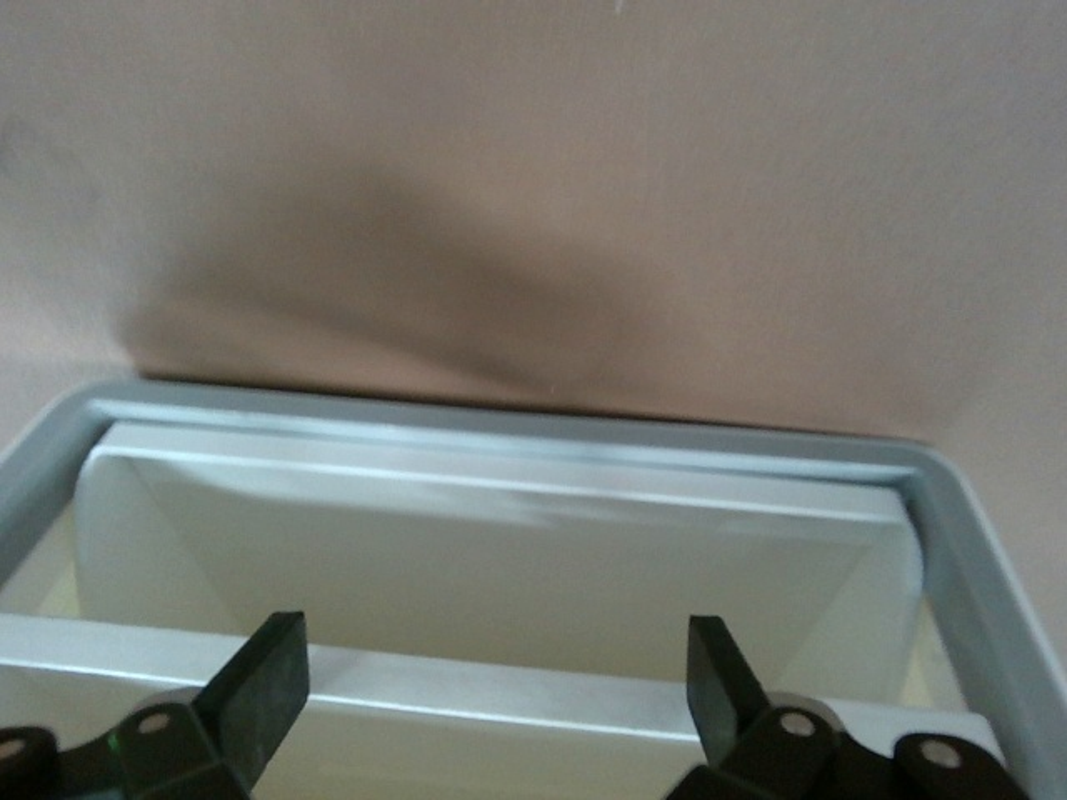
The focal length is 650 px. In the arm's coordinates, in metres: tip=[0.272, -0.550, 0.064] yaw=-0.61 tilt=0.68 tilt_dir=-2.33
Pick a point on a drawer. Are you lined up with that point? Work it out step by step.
Drawer: pixel (500, 499)
Where the gripper would land, going straight down: (498, 651)
Error right in the picture ≈ -0.007 m
Error up in the picture ≈ 0.000 m
Picture right, in the arm's axes = (cos(yaw), sin(yaw)) = (cos(-0.61), sin(-0.61)) = (0.820, -0.573)
Picture up, in the arm's axes = (-sin(yaw), cos(yaw)) = (0.573, 0.820)
Move = error right × picture right + error up × picture up = -0.007 × (0.820, -0.573) + 0.000 × (0.573, 0.820) = (-0.006, 0.004) m
New position = tip + move = (0.272, -0.550) + (-0.006, 0.004) = (0.266, -0.546) m
Distance to move = √((-0.006)² + 0.004²) = 0.007 m
Lined up (within 0.02 m)? 0.007 < 0.02, so yes
